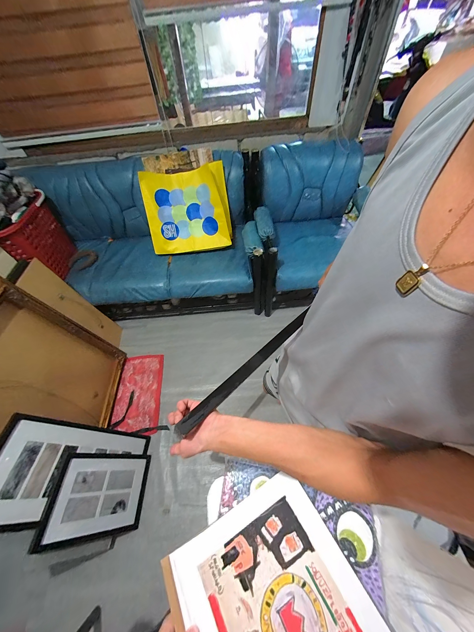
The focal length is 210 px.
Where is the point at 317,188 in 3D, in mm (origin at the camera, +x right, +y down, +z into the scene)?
(523, -828, 1396)

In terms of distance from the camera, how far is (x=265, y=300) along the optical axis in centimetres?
155.8

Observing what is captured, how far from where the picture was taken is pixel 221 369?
1.41 metres

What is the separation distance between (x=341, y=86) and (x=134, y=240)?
1.60 m

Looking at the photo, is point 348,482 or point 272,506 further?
point 272,506

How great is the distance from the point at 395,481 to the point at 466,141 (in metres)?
0.29

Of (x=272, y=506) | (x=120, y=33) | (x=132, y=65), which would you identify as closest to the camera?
(x=272, y=506)

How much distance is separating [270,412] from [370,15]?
2.09 meters

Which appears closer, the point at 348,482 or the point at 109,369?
the point at 348,482

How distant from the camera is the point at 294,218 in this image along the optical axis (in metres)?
1.52

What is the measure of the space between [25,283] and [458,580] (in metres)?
1.55

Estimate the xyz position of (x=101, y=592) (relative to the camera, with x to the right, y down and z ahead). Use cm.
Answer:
(-54.6, 111.6, 86.6)

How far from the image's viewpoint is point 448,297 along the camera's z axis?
0.14 meters

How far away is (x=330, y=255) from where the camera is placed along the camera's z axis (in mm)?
1340

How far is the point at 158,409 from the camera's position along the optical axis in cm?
128.3

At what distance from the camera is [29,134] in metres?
1.30

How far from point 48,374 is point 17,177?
113.5cm

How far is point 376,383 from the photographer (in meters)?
0.22

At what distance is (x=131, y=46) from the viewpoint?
1.09 meters

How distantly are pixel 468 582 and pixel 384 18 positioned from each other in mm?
2039

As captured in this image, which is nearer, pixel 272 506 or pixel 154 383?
pixel 272 506

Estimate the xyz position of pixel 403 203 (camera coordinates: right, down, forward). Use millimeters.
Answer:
(139, -94, 179)

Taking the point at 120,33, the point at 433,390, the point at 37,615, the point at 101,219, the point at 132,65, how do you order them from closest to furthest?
the point at 433,390
the point at 37,615
the point at 120,33
the point at 132,65
the point at 101,219
